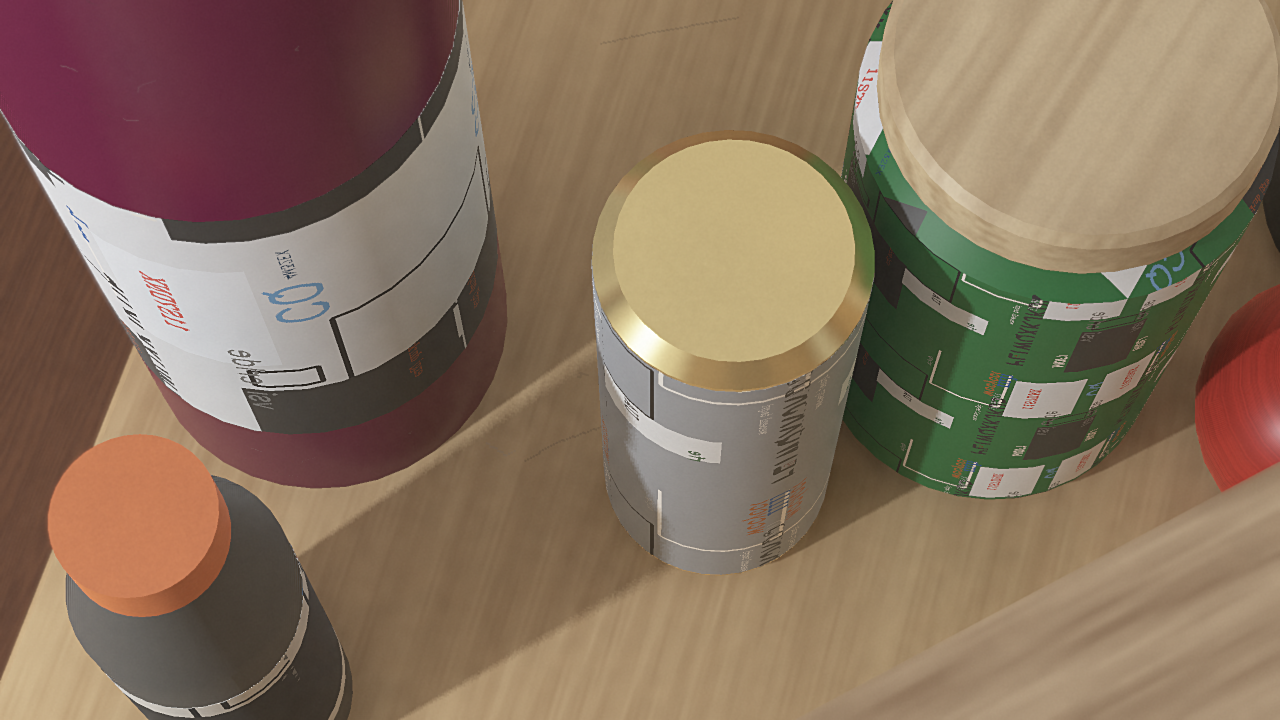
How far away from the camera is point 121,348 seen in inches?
54.30

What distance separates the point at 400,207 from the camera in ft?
1.457

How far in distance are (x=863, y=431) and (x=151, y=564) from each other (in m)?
0.198

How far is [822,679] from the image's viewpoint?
545 millimetres

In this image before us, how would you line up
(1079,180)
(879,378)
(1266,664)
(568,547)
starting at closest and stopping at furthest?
(1266,664)
(1079,180)
(879,378)
(568,547)

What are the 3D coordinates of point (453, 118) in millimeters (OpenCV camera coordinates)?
(-35, -46, 446)

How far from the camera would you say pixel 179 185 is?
0.403 metres

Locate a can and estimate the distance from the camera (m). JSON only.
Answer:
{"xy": [726, 344], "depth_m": 0.431}

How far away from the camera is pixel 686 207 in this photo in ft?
1.446

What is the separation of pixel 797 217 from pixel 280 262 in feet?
0.317

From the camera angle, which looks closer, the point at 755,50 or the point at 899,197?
the point at 899,197

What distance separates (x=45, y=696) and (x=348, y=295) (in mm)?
147

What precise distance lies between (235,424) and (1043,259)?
19.2 centimetres

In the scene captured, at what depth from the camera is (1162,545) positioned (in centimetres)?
21.8

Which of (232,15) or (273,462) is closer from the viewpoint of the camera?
(232,15)

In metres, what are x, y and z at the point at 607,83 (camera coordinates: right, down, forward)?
(-0.008, -0.070, 0.600)

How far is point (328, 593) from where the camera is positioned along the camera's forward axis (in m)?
0.553

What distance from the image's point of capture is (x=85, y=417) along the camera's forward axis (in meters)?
1.364
